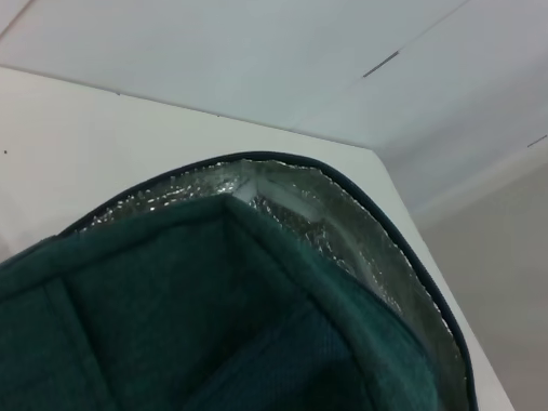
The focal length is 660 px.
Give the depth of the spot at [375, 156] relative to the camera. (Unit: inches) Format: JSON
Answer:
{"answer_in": 37.1}
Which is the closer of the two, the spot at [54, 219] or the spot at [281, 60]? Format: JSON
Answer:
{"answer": "spot at [54, 219]"}
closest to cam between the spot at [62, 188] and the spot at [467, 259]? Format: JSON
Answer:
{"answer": "spot at [62, 188]"}
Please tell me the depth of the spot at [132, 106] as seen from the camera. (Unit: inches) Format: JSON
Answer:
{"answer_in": 21.1}
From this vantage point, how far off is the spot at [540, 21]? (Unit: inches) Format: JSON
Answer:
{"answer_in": 29.1}
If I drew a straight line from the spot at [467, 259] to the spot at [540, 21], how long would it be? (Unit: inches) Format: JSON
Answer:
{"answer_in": 36.1}
